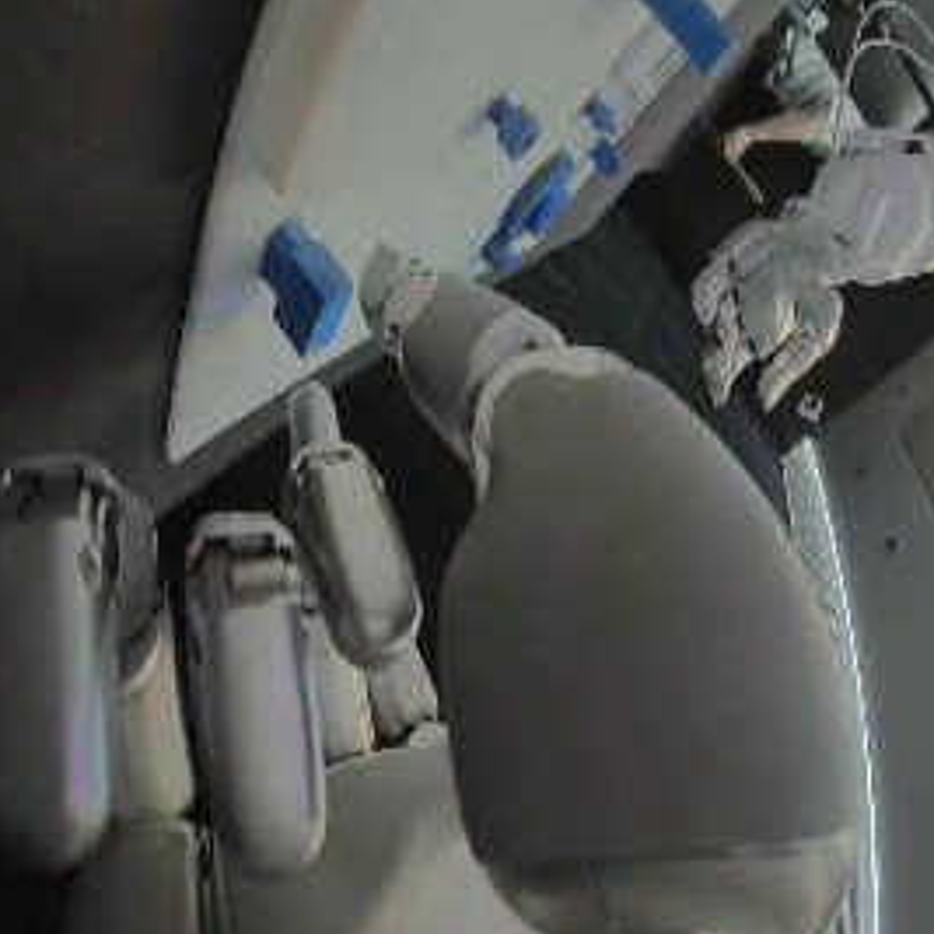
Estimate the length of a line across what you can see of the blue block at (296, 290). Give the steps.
True span ≈ 2.1 cm
Opposite edges: (275, 312), (331, 255)
Apparent span = √((331 − 275)² + (312 − 255)²) = 80 px
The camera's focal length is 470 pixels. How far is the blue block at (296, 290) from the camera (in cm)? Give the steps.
Distance from the camera = focal length × true span ÷ apparent span = 470 × 2.1 ÷ 80 = 12.3 cm
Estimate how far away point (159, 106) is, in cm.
7.0
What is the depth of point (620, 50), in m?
0.204
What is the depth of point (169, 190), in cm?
8.8
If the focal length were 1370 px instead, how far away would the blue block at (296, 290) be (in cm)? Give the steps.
Distance from the camera = focal length × true span ÷ apparent span = 1370 × 2.1 ÷ 80 = 36.0 cm
